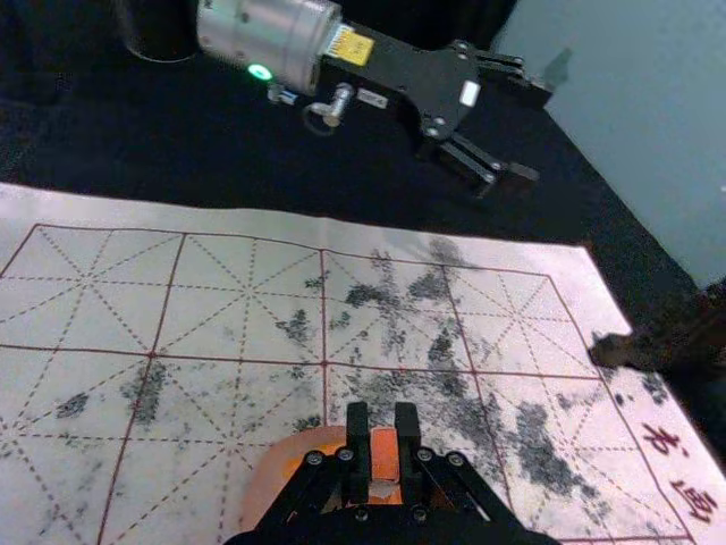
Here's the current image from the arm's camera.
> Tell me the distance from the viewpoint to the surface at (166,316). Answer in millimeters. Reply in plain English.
The camera is separated from the surface at (166,316) by 270 mm.
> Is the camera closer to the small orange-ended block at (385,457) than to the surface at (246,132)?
yes
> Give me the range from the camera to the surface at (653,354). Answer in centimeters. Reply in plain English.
In this image, the depth of the surface at (653,354) is roughly 30.9 cm.
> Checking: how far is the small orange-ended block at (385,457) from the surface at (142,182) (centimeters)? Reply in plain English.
The actual distance between the small orange-ended block at (385,457) and the surface at (142,182) is close to 30.2 cm.
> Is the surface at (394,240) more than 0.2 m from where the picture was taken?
yes
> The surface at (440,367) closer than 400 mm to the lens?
yes
